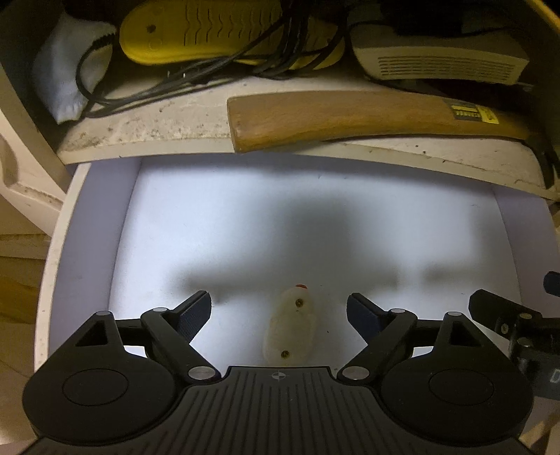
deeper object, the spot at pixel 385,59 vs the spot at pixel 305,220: The spot at pixel 305,220
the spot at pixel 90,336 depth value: 0.071m
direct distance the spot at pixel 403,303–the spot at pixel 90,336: 0.201m
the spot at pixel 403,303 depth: 0.184m
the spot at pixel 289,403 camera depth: 0.050m
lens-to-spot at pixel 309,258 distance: 0.194m
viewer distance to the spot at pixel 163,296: 0.174m
